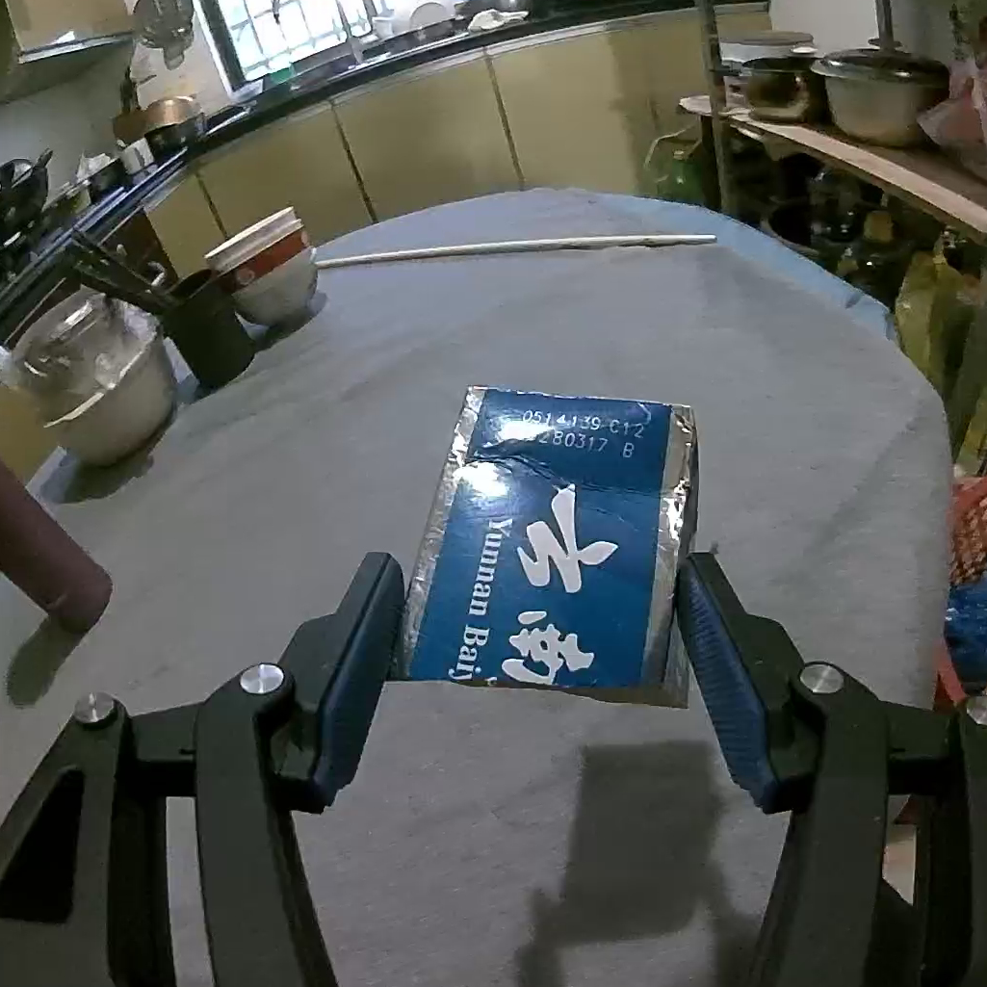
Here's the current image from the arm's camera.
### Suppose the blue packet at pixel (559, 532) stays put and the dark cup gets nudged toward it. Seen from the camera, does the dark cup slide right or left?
Right

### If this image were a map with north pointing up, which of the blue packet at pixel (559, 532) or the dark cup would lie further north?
The dark cup

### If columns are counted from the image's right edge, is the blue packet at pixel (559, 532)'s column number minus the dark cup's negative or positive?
Negative

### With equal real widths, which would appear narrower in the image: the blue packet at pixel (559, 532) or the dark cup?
The dark cup

